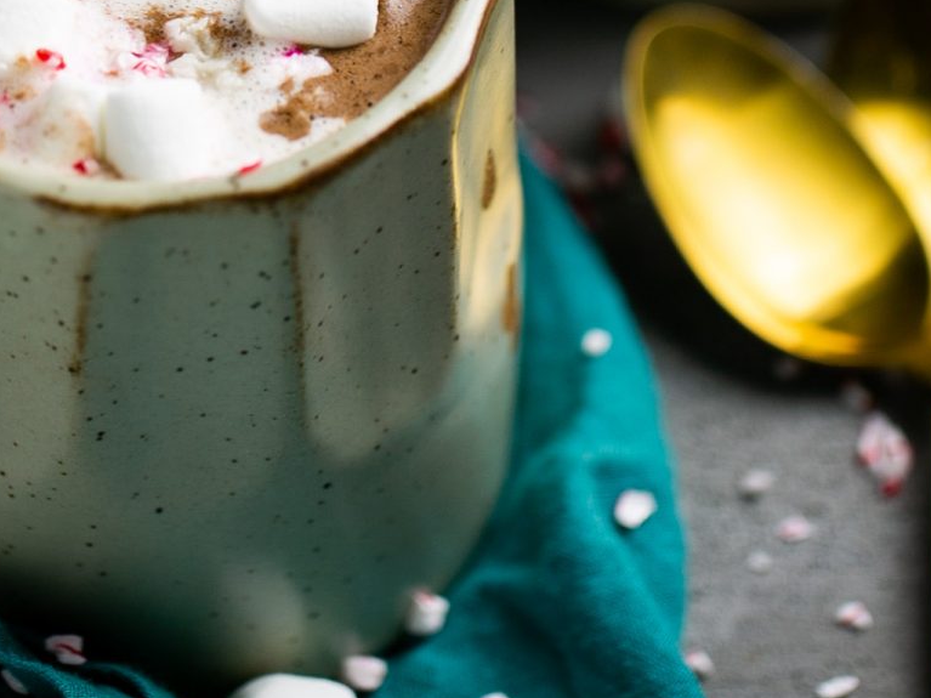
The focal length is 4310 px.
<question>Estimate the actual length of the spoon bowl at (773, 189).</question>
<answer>I'd put the spoon bowl at (773, 189) at 54mm.</answer>
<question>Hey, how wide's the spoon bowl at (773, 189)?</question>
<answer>Just about 28mm.</answer>
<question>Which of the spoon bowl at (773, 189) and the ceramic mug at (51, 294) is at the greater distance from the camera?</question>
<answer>That's the spoon bowl.</answer>
